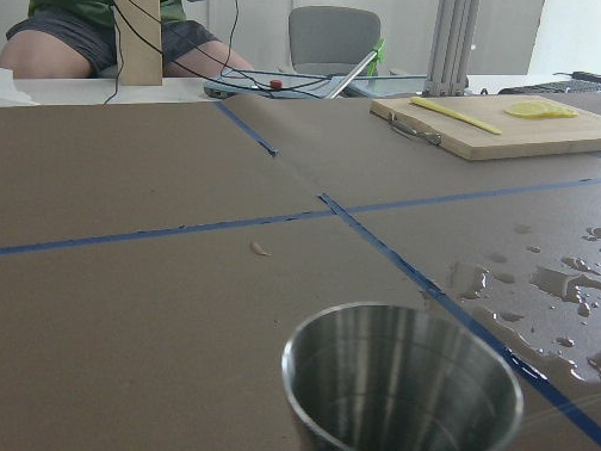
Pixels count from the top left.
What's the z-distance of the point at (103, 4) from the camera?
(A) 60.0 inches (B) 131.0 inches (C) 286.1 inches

A

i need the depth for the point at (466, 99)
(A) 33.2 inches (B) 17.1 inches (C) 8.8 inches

A

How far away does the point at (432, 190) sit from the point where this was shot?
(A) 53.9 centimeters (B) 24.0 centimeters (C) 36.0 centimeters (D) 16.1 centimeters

A

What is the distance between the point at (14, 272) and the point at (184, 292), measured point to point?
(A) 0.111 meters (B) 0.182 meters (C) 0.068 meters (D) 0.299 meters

A

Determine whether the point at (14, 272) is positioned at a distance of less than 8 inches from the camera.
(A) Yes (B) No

B

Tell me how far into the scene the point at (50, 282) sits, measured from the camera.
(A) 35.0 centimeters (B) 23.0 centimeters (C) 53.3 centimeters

A

